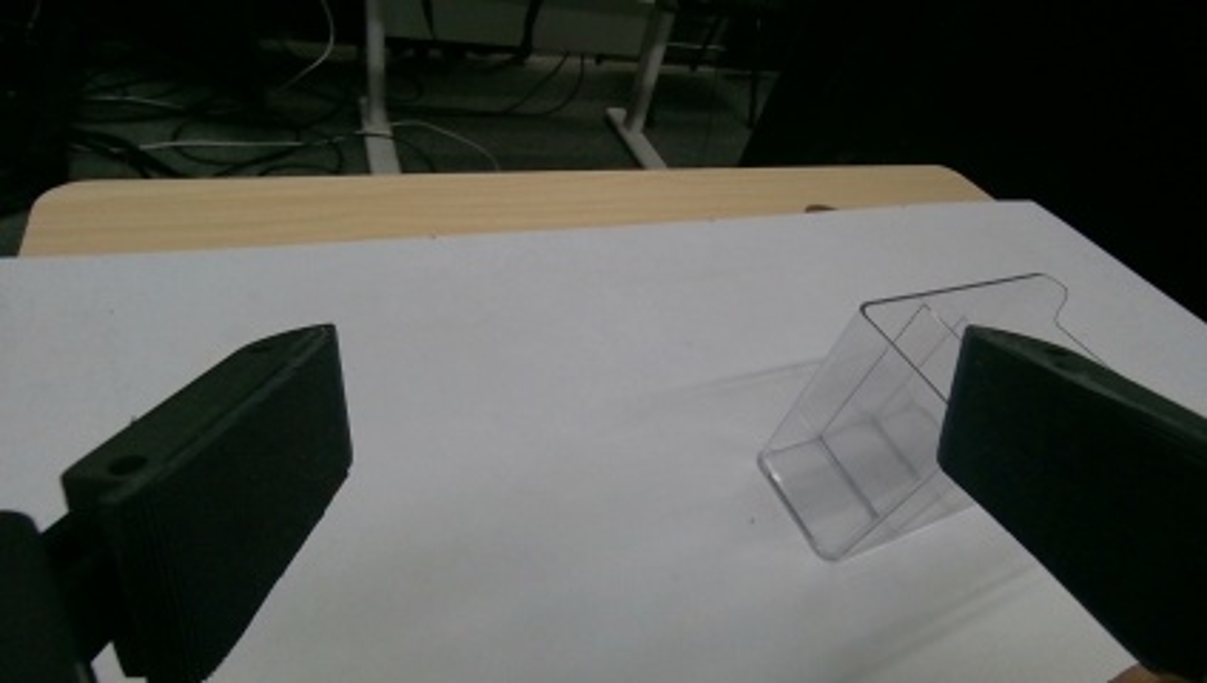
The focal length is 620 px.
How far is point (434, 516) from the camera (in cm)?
24.8
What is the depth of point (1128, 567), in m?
0.067
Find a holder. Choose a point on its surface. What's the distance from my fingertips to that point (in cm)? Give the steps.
Where the fingertips would meet: pixel (656, 382), depth ≈ 11.4 cm
Holder: pixel (912, 419), depth ≈ 22.0 cm
Ahead = object depth - fingertip depth = 22.0 - 11.4 = 10.6 cm
Right of the fingertips ≈ 10.1 cm
Down from the fingertips ≈ 2.0 cm
Total distance = √(ahead² + right² + down²) = √(10.6² + 10.1² + 2.0²) = 14.8 cm
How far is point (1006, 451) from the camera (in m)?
0.084
